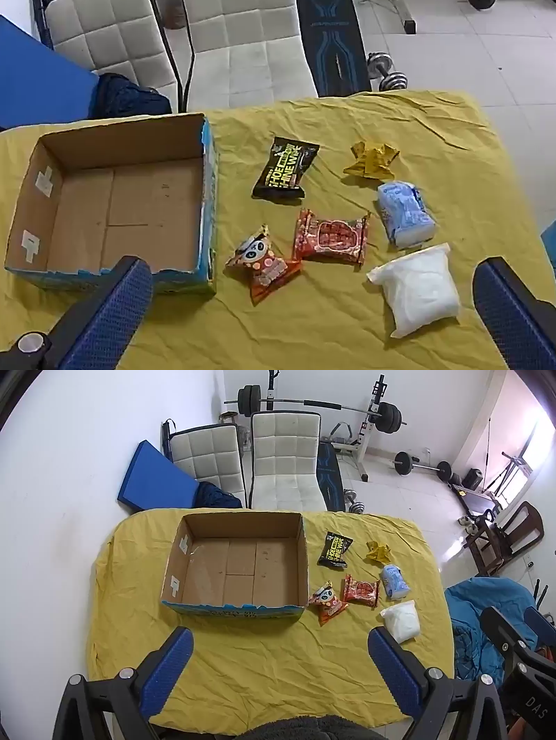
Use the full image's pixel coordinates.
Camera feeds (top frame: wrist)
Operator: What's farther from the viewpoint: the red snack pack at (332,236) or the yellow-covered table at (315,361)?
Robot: red snack pack
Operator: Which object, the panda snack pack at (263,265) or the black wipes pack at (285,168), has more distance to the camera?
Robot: black wipes pack
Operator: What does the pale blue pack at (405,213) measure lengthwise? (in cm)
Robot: 10.8
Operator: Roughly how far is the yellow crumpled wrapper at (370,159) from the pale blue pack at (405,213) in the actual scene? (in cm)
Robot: 11.5
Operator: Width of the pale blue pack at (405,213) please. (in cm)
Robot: 7.0
